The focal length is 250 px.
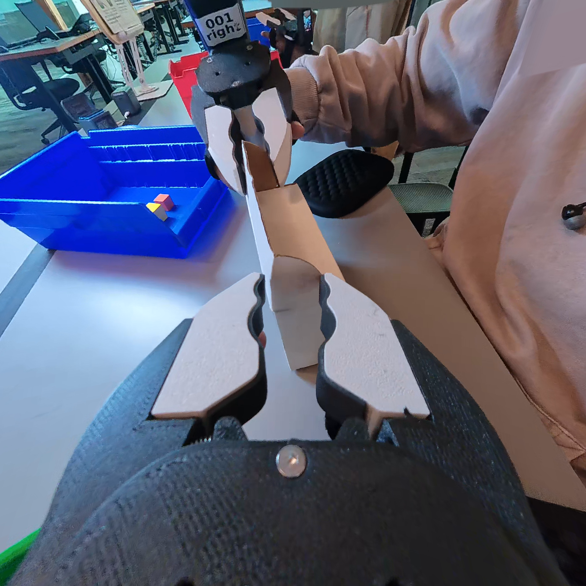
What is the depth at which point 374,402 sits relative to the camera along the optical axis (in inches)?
2.56

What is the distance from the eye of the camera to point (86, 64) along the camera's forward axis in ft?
8.511

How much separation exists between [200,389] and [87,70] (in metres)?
4.130

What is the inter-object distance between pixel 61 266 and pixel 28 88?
343.3 centimetres

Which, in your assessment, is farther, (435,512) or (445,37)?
(445,37)

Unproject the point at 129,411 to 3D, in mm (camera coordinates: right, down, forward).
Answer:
(-41, 30, 62)

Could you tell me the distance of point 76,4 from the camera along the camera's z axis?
3.820 meters

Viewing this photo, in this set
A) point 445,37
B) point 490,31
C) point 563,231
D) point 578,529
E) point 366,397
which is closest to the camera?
point 366,397

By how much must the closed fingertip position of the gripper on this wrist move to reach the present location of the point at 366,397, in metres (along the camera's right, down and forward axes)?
(0.020, 0.037, -0.078)

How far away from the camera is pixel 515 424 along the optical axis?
0.657ft

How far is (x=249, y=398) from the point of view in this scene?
0.071 metres

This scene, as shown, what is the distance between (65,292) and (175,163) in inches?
10.81

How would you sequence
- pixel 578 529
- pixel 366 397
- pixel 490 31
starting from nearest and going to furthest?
pixel 366 397 < pixel 578 529 < pixel 490 31

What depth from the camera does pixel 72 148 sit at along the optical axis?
0.440 m

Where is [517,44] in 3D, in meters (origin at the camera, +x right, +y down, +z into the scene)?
(0.225, -0.249, 0.246)

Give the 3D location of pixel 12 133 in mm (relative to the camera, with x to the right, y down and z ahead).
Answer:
(-3501, -1994, 3073)

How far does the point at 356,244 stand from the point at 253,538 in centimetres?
33.4

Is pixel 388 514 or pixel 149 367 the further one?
pixel 149 367

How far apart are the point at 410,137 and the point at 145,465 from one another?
19.28 inches

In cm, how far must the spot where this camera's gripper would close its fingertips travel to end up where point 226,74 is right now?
22.6

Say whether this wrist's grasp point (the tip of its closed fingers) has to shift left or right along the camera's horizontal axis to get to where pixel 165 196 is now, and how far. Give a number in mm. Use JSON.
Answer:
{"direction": "left", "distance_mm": 222}

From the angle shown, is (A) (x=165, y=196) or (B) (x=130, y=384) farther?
(A) (x=165, y=196)

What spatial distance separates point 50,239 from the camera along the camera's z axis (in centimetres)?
38.0

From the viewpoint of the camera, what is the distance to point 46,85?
234.3 centimetres

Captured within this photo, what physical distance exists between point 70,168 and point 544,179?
0.674 meters

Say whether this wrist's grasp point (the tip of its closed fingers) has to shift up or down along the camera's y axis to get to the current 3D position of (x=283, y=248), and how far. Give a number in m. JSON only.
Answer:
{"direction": "up", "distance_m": 0.021}

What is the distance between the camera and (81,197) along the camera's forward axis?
0.461 metres
